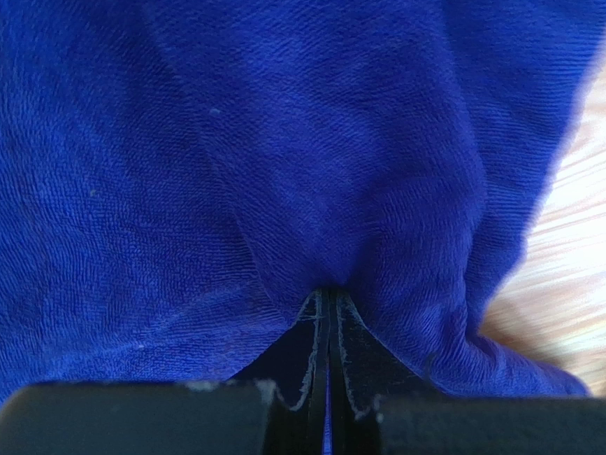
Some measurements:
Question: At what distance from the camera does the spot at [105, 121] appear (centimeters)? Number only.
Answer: 11.4

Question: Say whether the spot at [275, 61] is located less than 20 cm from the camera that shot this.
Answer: yes

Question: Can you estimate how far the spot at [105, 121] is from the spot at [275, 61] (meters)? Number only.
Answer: 0.044

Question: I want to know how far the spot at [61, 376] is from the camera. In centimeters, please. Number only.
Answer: 14.9

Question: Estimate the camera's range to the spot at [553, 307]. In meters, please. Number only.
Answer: 0.181

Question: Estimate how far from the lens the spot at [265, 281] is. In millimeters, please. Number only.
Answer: 137

